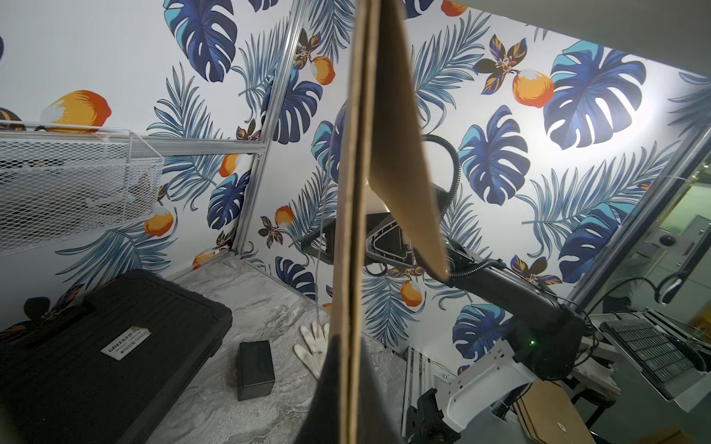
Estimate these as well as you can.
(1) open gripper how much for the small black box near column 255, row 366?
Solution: 7.8 cm
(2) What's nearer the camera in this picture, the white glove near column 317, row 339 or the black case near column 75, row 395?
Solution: the black case
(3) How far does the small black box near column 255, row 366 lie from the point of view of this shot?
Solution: 56.1 cm
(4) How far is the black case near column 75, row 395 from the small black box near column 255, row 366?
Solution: 28.2 cm
